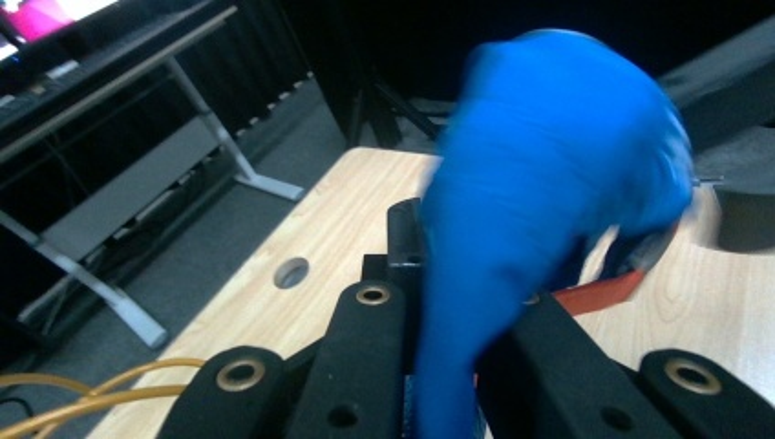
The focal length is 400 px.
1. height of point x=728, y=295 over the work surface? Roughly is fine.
0 cm.
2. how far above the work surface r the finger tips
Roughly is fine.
26 cm.
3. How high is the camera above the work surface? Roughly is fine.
34 cm.
